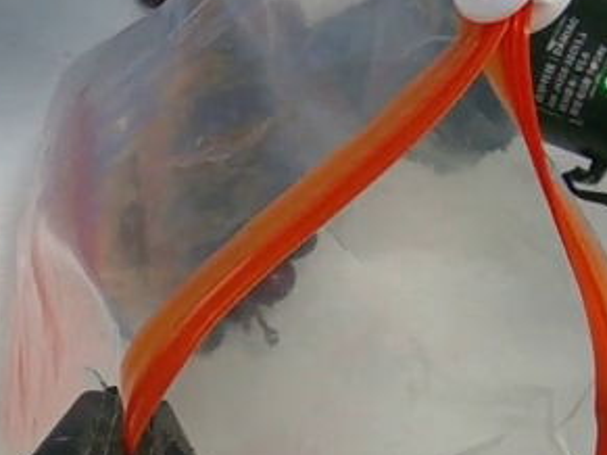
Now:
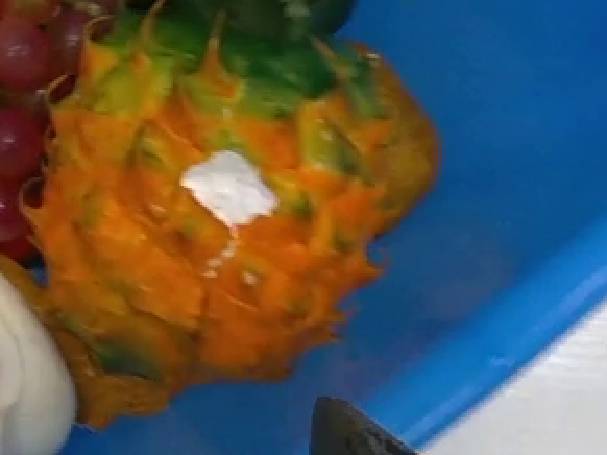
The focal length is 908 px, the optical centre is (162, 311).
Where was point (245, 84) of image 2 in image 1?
out of view
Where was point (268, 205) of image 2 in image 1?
out of view
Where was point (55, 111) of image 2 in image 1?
out of view
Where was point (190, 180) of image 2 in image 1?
out of view
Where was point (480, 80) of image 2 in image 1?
out of view
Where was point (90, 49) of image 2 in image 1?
out of view
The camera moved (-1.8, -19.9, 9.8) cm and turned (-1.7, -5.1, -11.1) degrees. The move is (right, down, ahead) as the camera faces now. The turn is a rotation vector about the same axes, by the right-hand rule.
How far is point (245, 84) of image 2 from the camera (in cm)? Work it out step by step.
Match in image 1: out of view, so can't triangulate
Depth ≈ 21.3 cm
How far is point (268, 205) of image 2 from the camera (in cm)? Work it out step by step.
Match in image 1: out of view, so can't triangulate
Depth ≈ 21.9 cm
